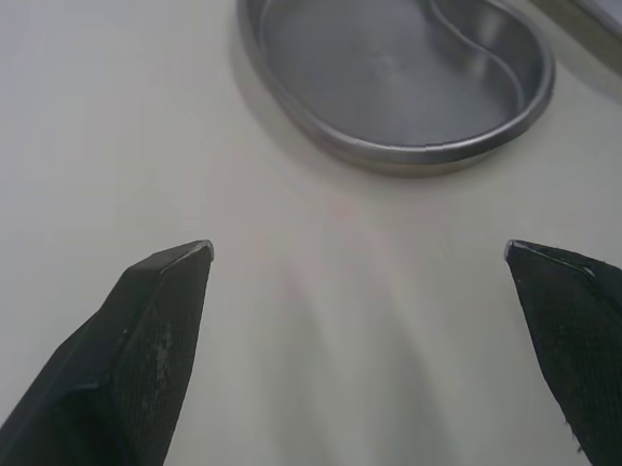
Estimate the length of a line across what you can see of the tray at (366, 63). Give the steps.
Physical size: about 12.4 cm
Opposite edges: (255, 63), (553, 63)
Apparent size = 553 - 255 = 298 px
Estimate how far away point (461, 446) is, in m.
0.126
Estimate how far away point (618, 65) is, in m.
0.193
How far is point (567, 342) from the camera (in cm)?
7.7
